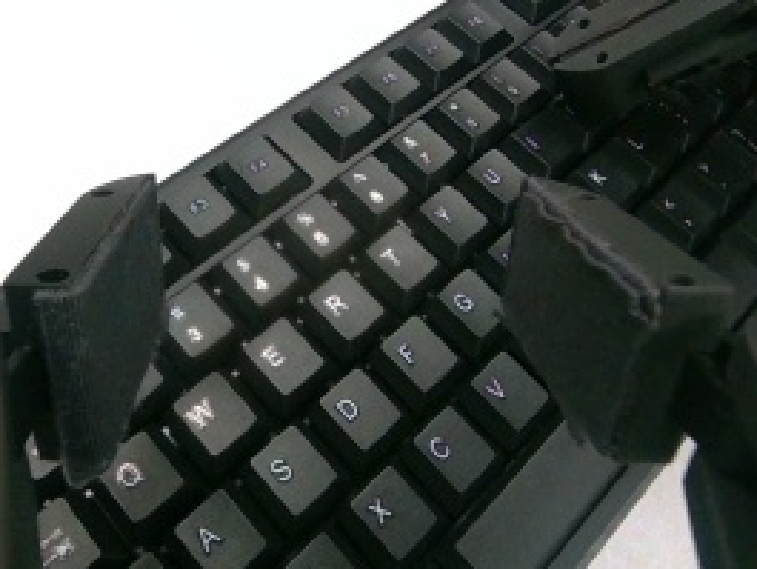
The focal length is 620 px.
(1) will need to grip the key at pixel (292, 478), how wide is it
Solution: It's about 14mm across.
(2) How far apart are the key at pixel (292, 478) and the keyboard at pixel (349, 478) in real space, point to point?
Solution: Best guess: 12mm.
